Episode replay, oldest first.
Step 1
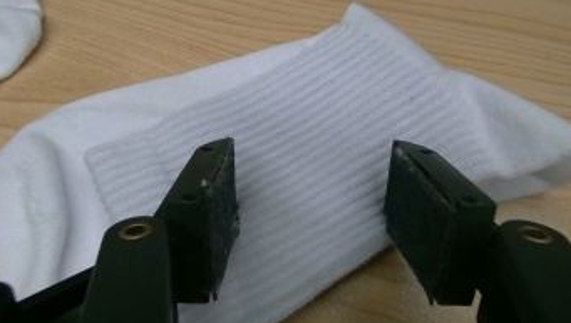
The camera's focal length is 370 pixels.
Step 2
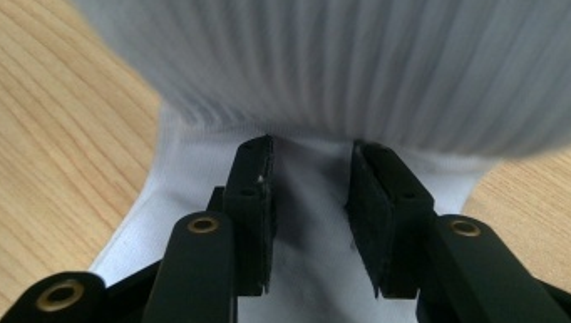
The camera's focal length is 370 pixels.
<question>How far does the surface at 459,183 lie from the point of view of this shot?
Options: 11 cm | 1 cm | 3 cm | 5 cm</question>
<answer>11 cm</answer>
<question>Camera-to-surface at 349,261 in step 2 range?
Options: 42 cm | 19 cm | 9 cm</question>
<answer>9 cm</answer>
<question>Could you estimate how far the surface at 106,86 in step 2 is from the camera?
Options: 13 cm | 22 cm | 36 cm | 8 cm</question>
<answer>13 cm</answer>
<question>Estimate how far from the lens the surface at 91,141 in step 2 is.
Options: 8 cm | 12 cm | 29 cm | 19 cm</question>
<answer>12 cm</answer>
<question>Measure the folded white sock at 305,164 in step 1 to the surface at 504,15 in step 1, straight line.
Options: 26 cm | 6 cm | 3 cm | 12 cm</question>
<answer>12 cm</answer>
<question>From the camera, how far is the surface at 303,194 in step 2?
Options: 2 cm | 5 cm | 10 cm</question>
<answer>10 cm</answer>
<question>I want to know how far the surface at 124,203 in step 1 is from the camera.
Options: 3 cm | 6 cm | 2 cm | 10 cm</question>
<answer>10 cm</answer>
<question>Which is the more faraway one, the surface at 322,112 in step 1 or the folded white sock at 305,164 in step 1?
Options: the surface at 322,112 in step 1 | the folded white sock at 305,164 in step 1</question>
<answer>the surface at 322,112 in step 1</answer>
